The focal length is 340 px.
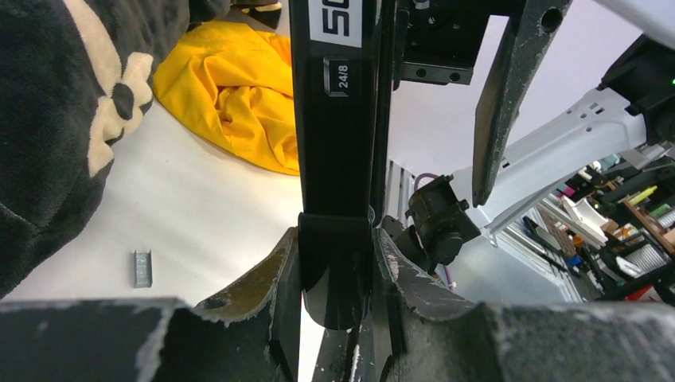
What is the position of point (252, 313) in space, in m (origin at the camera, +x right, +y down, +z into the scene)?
(-0.016, 0.022, 0.061)

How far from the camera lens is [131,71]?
300mm

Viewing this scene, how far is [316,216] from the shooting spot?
122 mm

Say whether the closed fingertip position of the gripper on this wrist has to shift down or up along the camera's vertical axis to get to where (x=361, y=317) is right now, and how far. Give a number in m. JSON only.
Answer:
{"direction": "down", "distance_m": 0.032}

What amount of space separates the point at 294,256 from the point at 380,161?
4.4cm

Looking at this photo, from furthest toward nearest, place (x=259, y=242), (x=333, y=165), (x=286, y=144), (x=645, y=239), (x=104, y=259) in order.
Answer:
(x=645, y=239), (x=286, y=144), (x=259, y=242), (x=104, y=259), (x=333, y=165)

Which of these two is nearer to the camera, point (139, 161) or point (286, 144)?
point (139, 161)

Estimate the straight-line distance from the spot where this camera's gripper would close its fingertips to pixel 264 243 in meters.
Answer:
0.277

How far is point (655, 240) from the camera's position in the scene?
2.668 metres

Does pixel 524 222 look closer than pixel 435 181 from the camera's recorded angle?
No

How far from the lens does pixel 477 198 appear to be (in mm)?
159

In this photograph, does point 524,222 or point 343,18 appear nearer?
point 343,18

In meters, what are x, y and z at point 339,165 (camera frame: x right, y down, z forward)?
(-0.001, -0.009, 0.113)

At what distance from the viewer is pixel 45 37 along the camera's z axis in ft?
0.671

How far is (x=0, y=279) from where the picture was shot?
188 millimetres

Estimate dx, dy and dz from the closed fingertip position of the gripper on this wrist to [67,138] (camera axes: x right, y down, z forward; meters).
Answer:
(-0.169, -0.051, 0.061)

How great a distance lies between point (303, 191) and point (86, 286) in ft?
0.851

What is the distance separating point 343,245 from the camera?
125 mm

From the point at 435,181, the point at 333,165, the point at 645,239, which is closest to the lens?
the point at 333,165

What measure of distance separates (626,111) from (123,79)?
1.560 ft

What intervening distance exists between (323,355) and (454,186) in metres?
0.247

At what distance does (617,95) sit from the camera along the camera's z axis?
1.169 feet

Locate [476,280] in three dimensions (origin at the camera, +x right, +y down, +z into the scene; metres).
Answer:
(0.239, 0.159, 0.616)

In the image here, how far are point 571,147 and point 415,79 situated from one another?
0.255 meters

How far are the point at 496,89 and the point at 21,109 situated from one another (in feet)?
0.821

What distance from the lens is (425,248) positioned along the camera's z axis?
1.442ft

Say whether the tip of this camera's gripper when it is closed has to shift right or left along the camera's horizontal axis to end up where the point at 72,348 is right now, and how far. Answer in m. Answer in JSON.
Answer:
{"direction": "left", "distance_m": 0.022}
